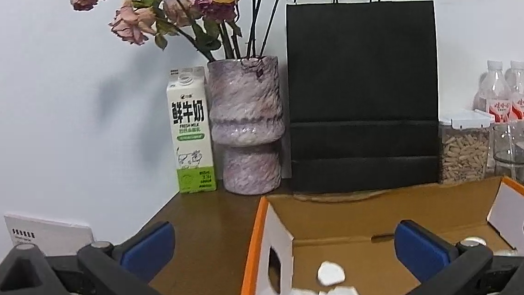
depth of the milk carton at (186,87)
60.9 centimetres.
Find which of the black paper bag and the cardboard box at (299,232) lies farther from the camera.
The black paper bag.
Longest visible extent of the milk carton at (186,87)?
23.7 centimetres.
